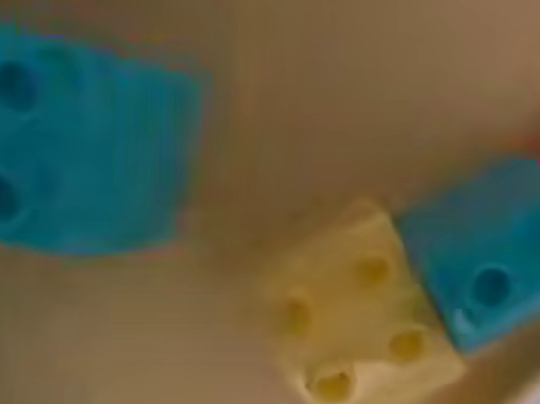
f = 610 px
Which of the two, the spot at pixel (426, 298) or the spot at pixel (259, 283), is further from the camera?
The spot at pixel (259, 283)
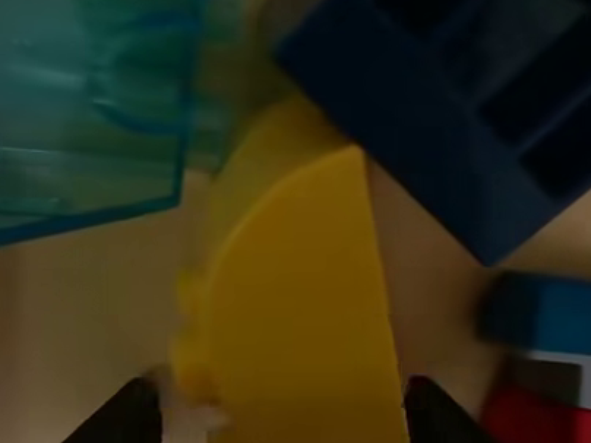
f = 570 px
Which of the two, the spot at pixel (474, 230) or the spot at pixel (486, 282), is further from the camera?
The spot at pixel (486, 282)
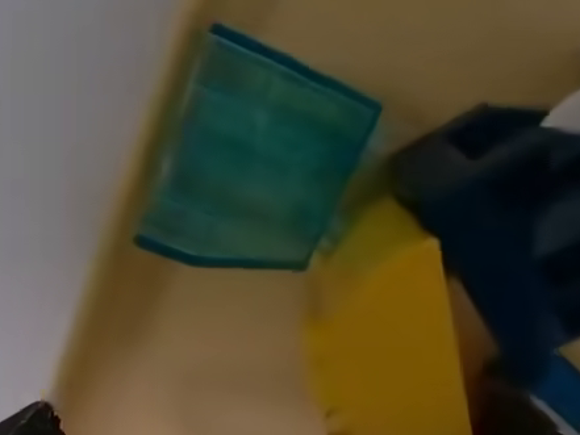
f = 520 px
Which of the two, the spot at pixel (413, 235) or the spot at pixel (467, 103), is further from the camera?
The spot at pixel (467, 103)
